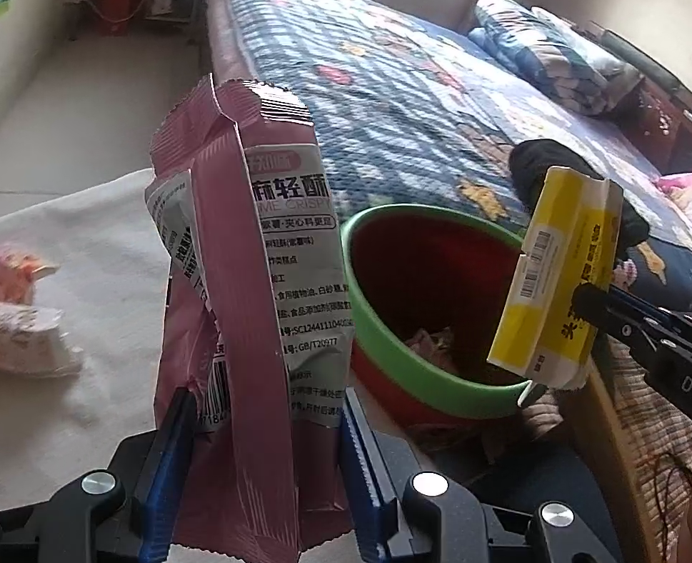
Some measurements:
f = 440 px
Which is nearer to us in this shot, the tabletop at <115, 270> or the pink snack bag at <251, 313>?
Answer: pink snack bag
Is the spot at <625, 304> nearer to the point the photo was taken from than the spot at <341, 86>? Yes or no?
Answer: Yes
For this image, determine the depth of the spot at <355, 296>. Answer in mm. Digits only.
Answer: 341
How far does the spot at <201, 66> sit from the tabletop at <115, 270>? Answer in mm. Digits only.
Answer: 1731
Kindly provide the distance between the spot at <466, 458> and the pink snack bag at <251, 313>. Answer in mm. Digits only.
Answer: 346
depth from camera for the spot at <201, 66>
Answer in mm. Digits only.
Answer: 1737
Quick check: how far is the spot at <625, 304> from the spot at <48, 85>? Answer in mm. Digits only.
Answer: 1855
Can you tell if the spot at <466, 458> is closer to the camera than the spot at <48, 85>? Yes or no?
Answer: Yes
